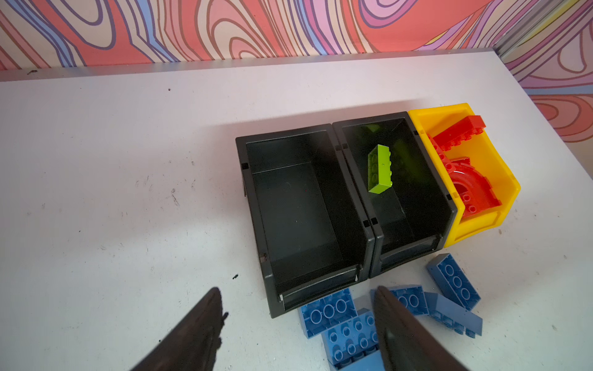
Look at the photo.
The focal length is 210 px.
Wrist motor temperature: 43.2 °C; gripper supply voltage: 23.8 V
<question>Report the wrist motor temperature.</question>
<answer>43.2 °C</answer>
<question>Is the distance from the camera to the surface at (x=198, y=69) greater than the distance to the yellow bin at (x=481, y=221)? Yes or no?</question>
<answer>Yes.</answer>
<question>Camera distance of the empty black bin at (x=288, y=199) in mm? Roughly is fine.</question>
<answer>Around 298mm.</answer>
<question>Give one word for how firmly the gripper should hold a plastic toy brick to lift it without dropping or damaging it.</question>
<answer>Moderately</answer>
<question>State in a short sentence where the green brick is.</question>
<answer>The green brick is in the black bin next to the yellow bin.</answer>
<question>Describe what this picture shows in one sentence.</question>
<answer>A gripper is above a white table holding two black bins, a yellow bin with red pieces, a green toy brick and several loose blue toy bricks.</answer>
